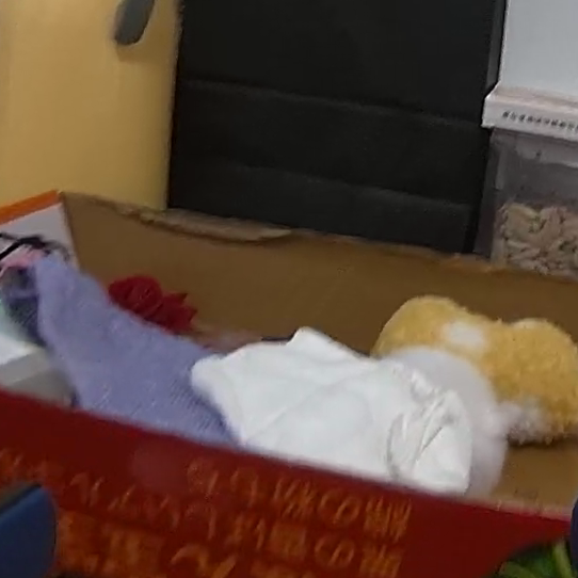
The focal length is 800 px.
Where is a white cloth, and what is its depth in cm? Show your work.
Pixel: (311, 401)
Opposite edges: (194, 364), (472, 442)
Span in pixels = sqrt((472 - 194)^2 + (442 - 364)^2) = 289 px
True span: about 10.3 cm
Depth = focal length * true span / span in pixels = 800 * 10.3 / 289 = 28.5 cm
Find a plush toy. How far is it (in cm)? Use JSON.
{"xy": [536, 372], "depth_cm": 33.5}
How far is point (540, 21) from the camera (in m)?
0.630
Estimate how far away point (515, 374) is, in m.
0.333
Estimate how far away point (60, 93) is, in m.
0.494
